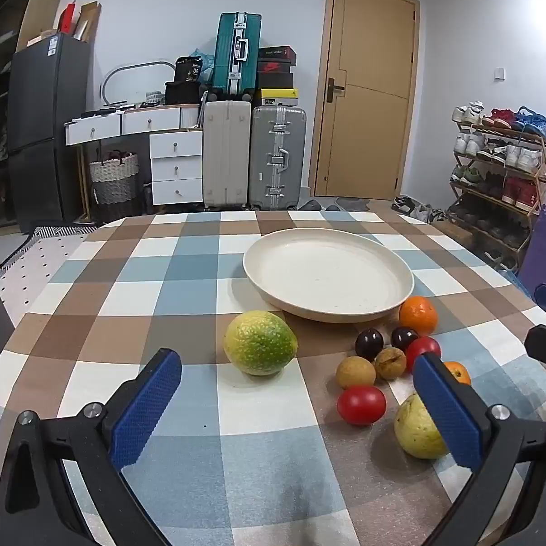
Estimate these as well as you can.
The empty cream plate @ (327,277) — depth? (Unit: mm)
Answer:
About 378 millimeters.
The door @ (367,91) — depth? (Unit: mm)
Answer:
About 2271 millimeters.
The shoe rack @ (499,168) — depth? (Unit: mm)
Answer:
About 1439 millimeters.
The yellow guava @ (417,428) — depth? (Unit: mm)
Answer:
About 148 millimeters.
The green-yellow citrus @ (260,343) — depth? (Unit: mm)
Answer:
About 204 millimeters.
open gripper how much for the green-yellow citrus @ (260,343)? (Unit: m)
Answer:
About 0.056 meters.
